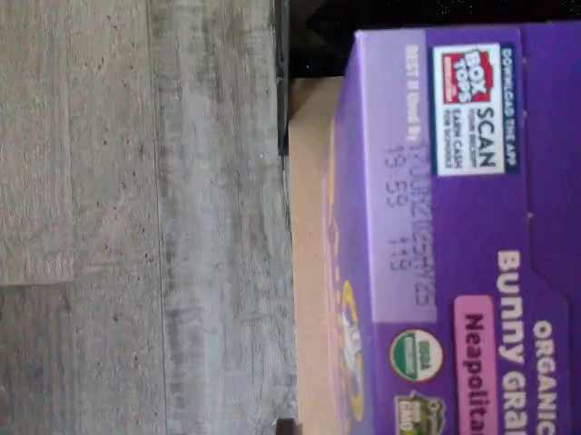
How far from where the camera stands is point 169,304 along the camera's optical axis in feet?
1.223

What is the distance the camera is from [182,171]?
37.6 centimetres

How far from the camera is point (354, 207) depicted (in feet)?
0.401

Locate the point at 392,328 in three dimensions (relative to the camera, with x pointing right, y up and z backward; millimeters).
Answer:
(18, -19, -105)

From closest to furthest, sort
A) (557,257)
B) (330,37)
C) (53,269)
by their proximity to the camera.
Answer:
(557,257) < (330,37) < (53,269)

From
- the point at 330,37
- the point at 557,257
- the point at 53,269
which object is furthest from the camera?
the point at 53,269

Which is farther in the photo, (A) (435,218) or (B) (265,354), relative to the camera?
(B) (265,354)

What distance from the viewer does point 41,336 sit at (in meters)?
0.368

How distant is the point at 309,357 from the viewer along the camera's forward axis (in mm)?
308

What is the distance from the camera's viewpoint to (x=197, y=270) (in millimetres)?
374

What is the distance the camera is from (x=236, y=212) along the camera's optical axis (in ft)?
1.237

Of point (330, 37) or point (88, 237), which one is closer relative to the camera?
point (330, 37)

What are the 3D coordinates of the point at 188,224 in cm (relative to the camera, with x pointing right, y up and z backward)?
(-7.5, 0.2, -37.5)

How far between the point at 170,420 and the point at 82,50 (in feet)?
0.846

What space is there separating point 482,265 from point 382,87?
0.127 ft

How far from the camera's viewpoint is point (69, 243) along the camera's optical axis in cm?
37.1

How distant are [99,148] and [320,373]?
0.211 m

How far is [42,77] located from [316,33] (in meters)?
0.219

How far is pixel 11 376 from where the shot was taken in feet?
1.201

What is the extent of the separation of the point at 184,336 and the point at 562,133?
0.311 meters

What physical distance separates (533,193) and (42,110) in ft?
1.158

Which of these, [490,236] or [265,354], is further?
[265,354]

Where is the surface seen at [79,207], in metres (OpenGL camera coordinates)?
(-0.148, 0.013, -0.372)
